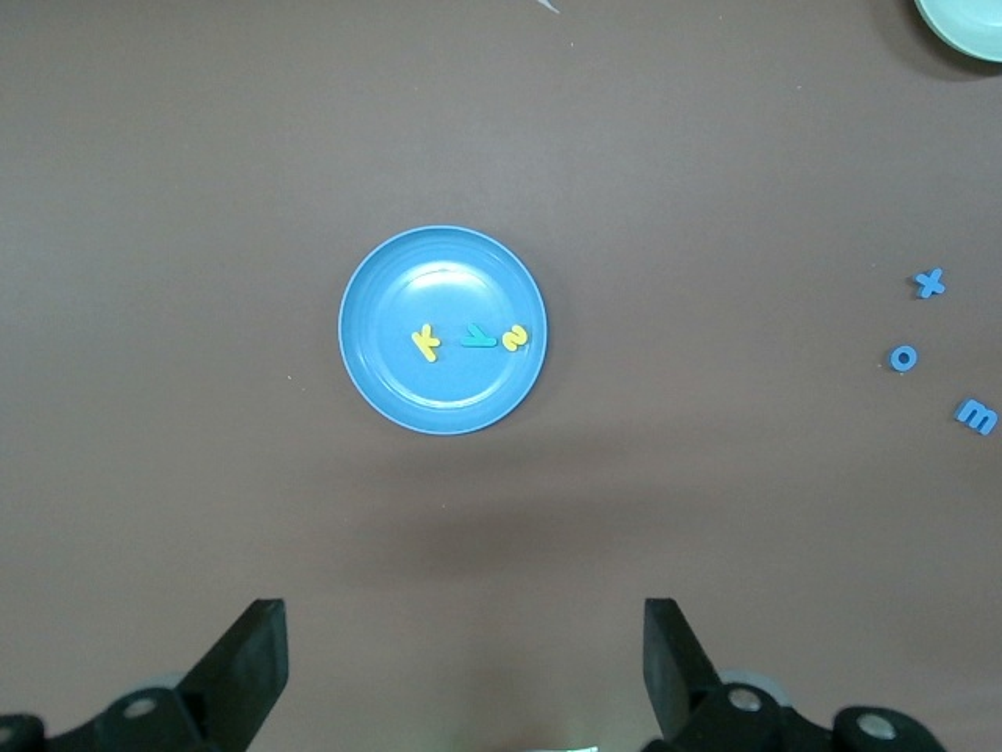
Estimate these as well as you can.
| the blue plate at (445, 400) real width (centimetres) | 19.9 |
| measured depth of the blue plate at (445, 400) (centimetres) | 59.8 |
